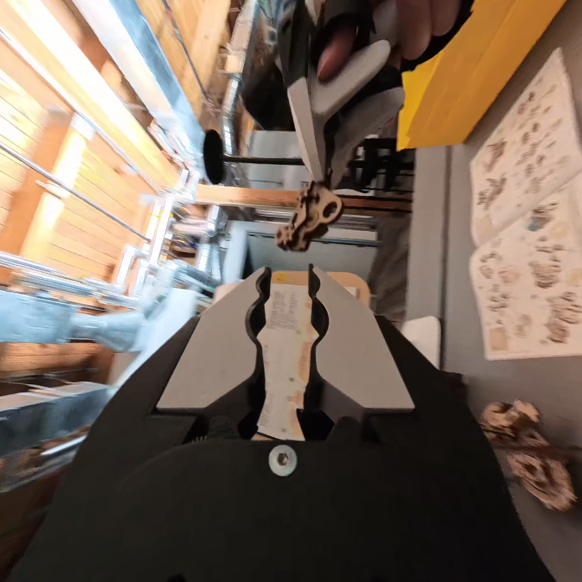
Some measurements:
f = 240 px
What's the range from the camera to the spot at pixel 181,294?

2907 millimetres

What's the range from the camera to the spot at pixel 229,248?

4378 millimetres

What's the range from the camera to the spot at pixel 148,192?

3280 millimetres

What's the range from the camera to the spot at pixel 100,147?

2539 millimetres

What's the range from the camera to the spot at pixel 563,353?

203 millimetres

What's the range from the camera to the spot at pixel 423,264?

514 millimetres

